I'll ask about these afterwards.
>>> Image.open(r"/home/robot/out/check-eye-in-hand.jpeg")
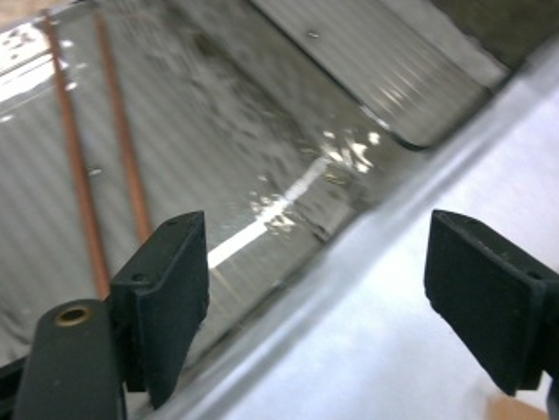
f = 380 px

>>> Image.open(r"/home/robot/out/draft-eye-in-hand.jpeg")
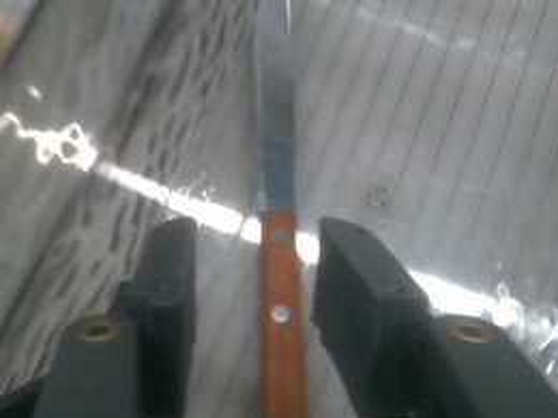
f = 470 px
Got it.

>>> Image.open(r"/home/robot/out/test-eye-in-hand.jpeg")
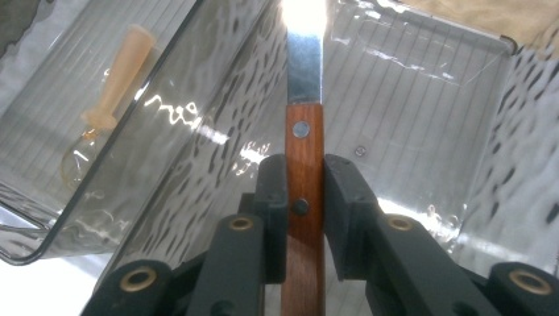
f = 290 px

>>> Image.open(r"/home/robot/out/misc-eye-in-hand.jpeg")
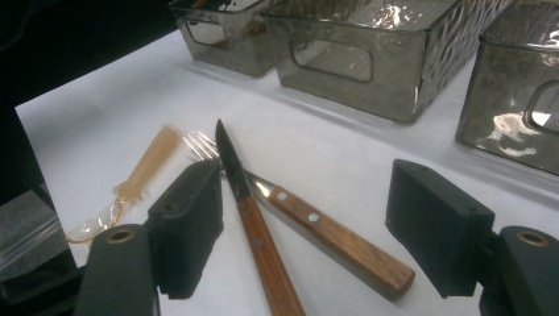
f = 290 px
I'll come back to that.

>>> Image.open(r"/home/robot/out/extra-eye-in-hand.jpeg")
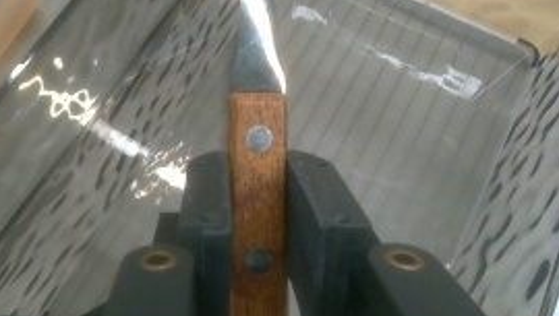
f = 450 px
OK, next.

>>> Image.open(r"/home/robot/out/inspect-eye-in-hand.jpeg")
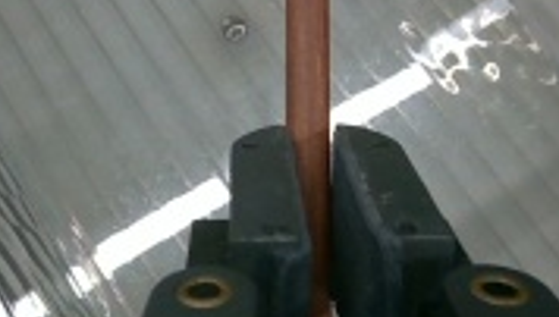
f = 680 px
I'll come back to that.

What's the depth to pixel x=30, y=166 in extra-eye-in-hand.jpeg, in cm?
18 centimetres
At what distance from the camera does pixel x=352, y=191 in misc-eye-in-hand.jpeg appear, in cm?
20 centimetres
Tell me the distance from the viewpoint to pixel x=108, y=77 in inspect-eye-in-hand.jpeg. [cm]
19 centimetres
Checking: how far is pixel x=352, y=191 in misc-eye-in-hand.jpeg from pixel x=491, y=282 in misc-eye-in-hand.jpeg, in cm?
13 centimetres
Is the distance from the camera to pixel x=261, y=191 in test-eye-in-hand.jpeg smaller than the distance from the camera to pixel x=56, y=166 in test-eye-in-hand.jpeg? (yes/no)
Yes
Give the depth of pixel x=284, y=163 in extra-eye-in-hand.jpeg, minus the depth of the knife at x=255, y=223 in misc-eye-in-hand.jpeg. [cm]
-9 centimetres
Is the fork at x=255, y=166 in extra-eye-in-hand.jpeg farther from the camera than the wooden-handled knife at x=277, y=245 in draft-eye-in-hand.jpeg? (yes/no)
No
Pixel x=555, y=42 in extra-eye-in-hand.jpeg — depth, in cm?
25 centimetres
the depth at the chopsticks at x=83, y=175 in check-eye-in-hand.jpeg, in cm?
22 centimetres
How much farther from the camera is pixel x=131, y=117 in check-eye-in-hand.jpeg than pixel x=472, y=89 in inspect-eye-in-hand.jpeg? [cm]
5 centimetres
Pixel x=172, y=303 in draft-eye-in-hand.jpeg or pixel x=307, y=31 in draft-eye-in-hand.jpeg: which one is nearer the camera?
Pixel x=172, y=303 in draft-eye-in-hand.jpeg
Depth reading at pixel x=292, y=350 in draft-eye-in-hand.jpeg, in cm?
16 centimetres
